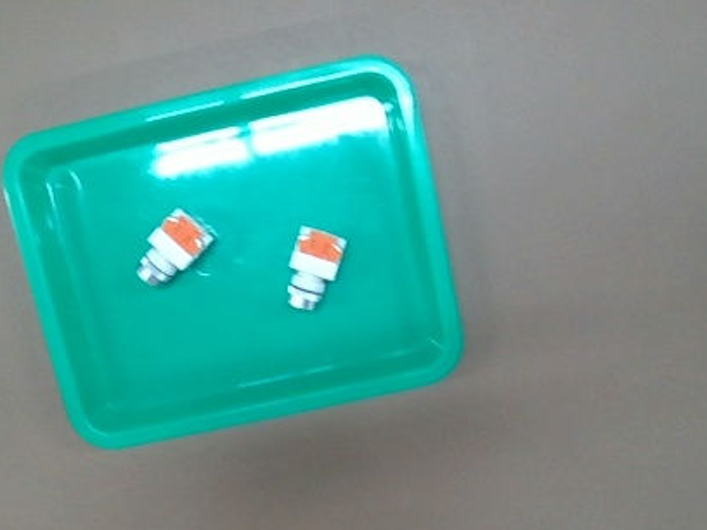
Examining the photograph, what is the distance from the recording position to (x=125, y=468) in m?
0.569

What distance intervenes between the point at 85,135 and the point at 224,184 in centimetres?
11.3

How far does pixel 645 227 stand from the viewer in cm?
56.8

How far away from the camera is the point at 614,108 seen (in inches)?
22.08

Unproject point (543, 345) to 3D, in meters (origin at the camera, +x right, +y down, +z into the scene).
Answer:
(0.160, 0.069, 0.573)

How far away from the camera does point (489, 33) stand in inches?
21.79

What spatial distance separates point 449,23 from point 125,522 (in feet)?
1.655

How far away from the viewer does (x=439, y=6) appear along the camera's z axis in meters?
0.550

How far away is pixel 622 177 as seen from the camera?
1.854 ft

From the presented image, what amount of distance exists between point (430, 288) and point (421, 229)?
48 mm

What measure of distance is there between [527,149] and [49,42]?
39.7cm

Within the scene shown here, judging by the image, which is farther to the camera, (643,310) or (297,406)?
(643,310)

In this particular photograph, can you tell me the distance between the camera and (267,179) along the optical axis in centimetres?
55.4

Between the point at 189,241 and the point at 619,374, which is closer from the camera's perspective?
the point at 189,241

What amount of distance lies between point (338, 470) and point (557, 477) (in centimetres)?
19.0

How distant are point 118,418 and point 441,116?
36.4 cm

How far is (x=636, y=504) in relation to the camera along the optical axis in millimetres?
584

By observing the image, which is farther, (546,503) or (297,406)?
(546,503)

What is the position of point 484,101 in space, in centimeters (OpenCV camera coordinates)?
(10.5, -13.1, 55.7)

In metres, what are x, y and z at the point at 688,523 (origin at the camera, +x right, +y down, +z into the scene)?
(0.295, 0.228, 0.587)

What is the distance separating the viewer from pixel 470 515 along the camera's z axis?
580 millimetres
